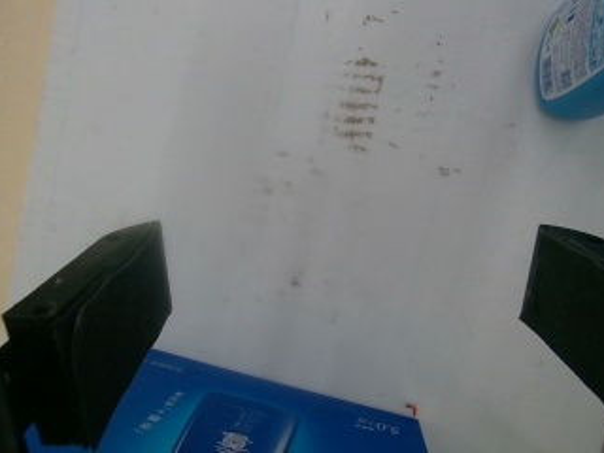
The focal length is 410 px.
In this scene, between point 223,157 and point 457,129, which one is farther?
point 223,157

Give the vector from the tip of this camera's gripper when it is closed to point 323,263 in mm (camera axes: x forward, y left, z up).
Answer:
(212, -6, -22)

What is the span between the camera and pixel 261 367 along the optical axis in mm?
333

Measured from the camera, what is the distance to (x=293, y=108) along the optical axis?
0.33 metres

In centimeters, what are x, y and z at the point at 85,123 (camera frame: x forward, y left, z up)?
(34.5, 18.2, 8.7)

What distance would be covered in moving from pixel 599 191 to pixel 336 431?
260 millimetres

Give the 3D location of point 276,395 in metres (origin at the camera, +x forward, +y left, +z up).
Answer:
(0.311, 0.019, -0.128)

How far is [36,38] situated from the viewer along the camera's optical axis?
361 mm

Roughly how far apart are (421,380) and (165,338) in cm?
21.1

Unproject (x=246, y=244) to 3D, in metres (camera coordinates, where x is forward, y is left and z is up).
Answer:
(0.332, 0.045, -0.014)

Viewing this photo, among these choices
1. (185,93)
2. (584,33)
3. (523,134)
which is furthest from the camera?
(185,93)

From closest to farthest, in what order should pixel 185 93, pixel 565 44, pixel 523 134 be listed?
pixel 565 44 < pixel 523 134 < pixel 185 93

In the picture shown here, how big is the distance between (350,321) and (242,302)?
0.09 m

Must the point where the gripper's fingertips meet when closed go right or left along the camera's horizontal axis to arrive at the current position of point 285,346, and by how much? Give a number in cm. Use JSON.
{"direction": "left", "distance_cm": 2.4}

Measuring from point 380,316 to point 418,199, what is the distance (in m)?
0.10

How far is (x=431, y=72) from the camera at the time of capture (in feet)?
1.02

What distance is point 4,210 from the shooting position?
1.217 feet

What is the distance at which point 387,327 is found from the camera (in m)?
0.32

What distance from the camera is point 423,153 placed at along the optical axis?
31.4 cm

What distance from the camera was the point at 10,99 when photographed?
36.7 cm

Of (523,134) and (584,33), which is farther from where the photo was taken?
(523,134)

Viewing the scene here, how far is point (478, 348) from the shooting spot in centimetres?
31.4

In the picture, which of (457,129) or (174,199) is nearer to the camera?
(457,129)

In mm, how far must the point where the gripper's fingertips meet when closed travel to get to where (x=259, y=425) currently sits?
197

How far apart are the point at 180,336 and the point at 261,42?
249 millimetres

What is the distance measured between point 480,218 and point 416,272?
0.06 metres

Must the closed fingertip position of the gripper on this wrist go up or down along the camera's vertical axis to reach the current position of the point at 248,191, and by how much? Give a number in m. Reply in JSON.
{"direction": "up", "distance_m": 0.036}
